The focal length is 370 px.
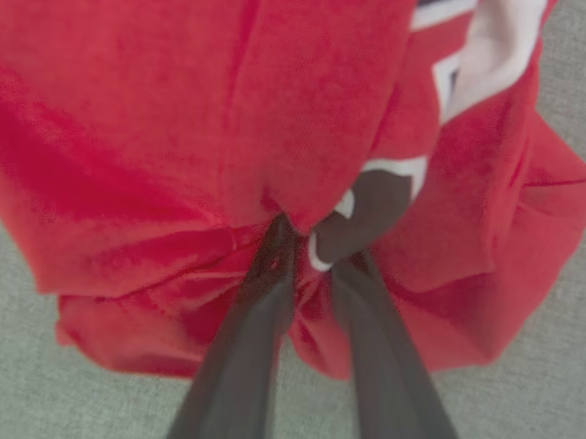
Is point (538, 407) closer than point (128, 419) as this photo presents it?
Yes

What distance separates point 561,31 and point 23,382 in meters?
0.239

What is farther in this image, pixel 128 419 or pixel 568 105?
pixel 128 419

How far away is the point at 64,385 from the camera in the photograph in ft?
0.494

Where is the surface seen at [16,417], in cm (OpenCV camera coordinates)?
(-10.9, 7.9, 15.6)

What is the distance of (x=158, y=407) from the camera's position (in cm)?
14.4

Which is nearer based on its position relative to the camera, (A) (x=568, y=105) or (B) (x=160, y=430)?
(A) (x=568, y=105)

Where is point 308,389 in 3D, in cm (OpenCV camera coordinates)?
(0.6, 6.0, 13.3)

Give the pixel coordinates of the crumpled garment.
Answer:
(152,101)

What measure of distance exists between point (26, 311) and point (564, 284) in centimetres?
19.8

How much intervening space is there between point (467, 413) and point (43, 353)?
159mm

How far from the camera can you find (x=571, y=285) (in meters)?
0.117

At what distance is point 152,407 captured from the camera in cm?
14.5

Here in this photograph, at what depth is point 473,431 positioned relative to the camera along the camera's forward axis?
0.416 ft

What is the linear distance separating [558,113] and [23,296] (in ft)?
0.676

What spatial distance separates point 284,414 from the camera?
136 mm

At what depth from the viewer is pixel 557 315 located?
0.388ft

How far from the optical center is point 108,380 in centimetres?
14.7
